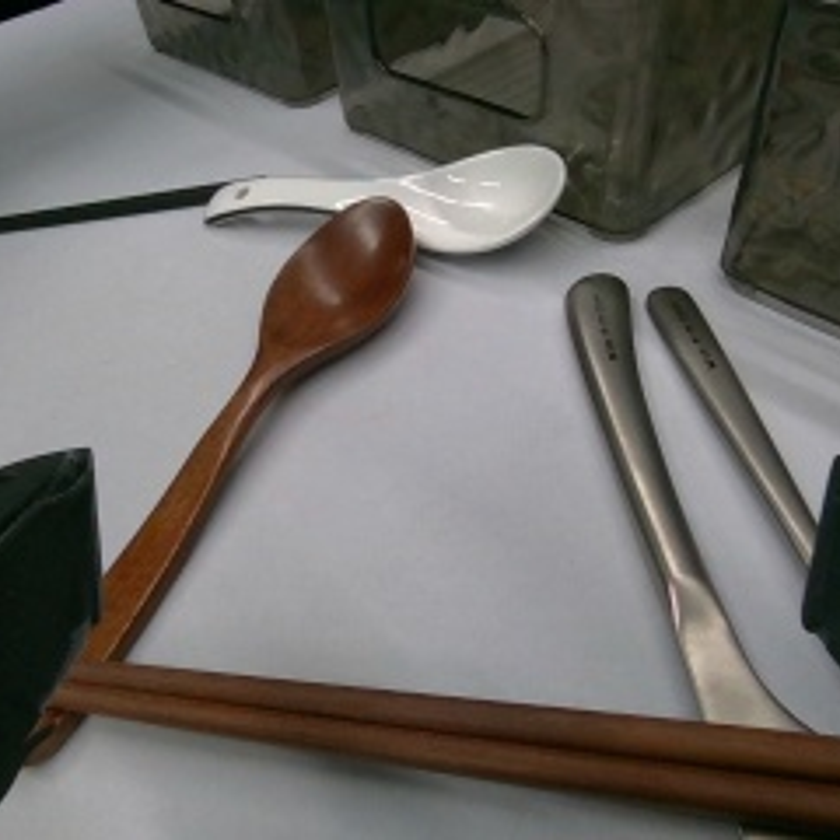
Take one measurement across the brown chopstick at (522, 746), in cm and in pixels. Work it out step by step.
True span ≈ 1.2 cm
Edge pixels: (519, 782), (527, 709)
Span in pixels = √((527 - 519)² + (782 - 709)²) = 73 px
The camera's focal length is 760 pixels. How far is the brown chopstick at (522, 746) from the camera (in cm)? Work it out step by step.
Distance from the camera = focal length × true span / span in pixels = 760 × 1.2 / 73 = 12.5 cm
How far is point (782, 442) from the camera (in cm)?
17.6
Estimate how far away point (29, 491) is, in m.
0.075
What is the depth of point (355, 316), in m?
0.214
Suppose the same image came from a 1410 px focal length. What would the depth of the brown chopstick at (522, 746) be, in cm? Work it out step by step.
Distance from the camera = focal length × true span / span in pixels = 1410 × 1.2 / 73 = 23.2 cm
